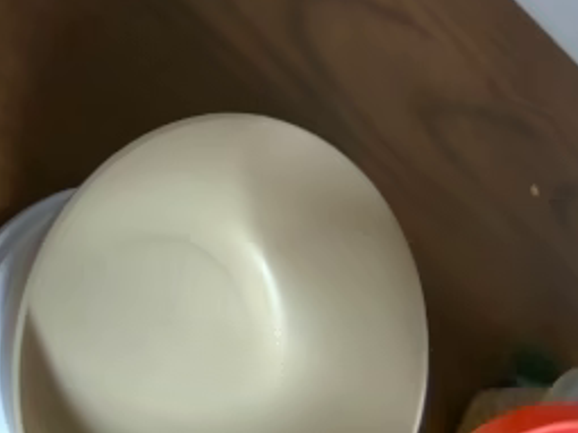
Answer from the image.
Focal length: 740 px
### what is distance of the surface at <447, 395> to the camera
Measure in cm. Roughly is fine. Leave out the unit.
46

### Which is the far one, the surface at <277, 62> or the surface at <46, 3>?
surface at <277, 62>

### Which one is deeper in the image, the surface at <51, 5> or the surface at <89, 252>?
surface at <51, 5>

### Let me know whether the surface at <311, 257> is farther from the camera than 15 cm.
yes

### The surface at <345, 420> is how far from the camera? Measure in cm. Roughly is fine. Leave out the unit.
31

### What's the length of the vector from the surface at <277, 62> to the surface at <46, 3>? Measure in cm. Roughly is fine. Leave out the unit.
13

